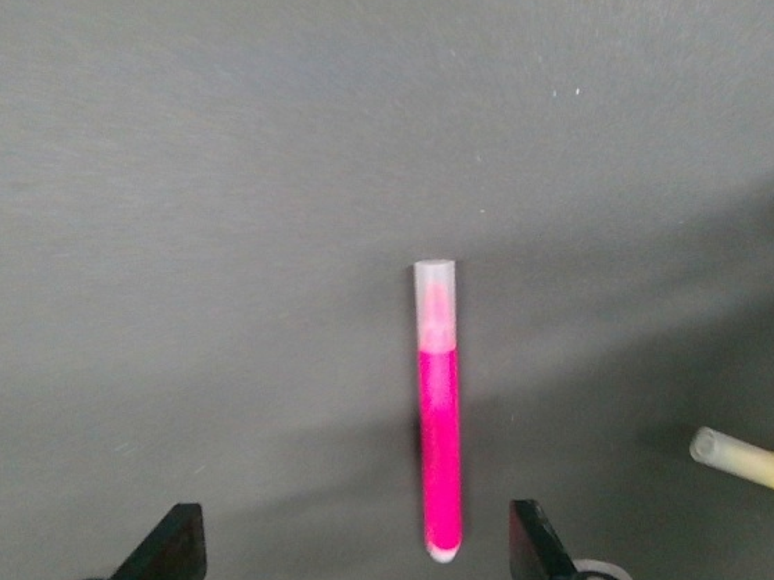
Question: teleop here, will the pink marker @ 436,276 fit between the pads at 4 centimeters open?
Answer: yes

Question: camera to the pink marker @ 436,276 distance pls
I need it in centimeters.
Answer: 21.4 centimeters

